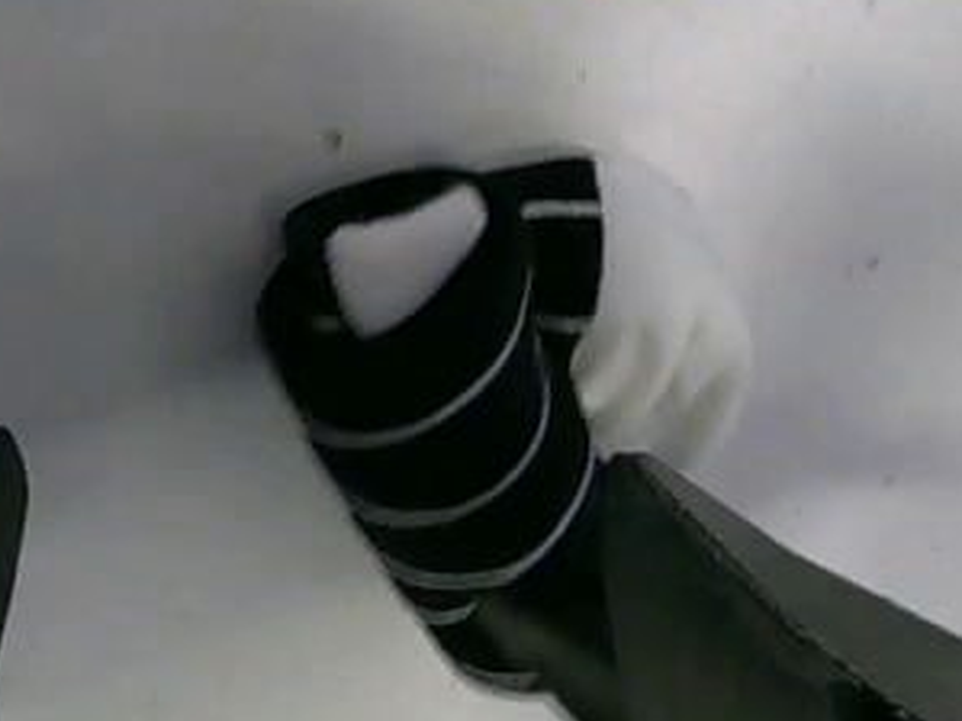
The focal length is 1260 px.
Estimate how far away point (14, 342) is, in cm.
16.1
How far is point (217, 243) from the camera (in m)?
0.168
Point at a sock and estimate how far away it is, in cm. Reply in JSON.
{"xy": [397, 313], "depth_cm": 15.5}
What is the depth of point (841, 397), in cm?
25.4
